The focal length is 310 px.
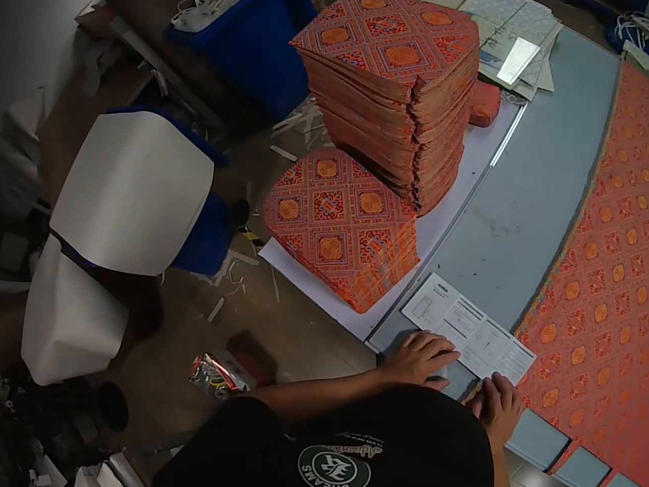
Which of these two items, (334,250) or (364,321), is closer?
(334,250)

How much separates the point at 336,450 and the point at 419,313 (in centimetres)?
34.9

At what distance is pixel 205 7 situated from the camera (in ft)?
3.937

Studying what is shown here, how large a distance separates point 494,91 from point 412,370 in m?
0.652

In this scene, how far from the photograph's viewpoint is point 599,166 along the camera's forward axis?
19.75 inches

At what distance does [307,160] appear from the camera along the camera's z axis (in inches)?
20.55

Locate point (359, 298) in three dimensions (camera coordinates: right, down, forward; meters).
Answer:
(0.056, 0.089, 0.499)

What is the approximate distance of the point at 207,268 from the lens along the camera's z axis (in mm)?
1795

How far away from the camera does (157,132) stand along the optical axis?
1.066 metres

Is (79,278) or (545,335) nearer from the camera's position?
(545,335)

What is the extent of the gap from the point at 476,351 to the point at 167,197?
3.772 ft

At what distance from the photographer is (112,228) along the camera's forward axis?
0.994 meters

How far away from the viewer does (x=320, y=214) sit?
0.486 m

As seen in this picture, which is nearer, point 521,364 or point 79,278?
point 521,364

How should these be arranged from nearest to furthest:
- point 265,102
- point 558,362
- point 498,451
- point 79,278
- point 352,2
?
1. point 352,2
2. point 498,451
3. point 558,362
4. point 79,278
5. point 265,102

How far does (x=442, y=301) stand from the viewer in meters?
0.560

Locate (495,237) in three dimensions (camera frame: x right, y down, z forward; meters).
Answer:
(0.346, -0.009, 0.564)

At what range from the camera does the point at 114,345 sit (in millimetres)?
1453

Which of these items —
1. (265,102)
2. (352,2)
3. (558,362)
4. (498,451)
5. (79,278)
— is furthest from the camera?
(265,102)

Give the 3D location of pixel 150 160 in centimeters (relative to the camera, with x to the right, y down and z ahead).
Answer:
(-68.7, -32.2, 105.8)

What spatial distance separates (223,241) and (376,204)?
1532mm

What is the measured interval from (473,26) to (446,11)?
0.050 meters

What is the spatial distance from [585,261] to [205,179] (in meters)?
1.348
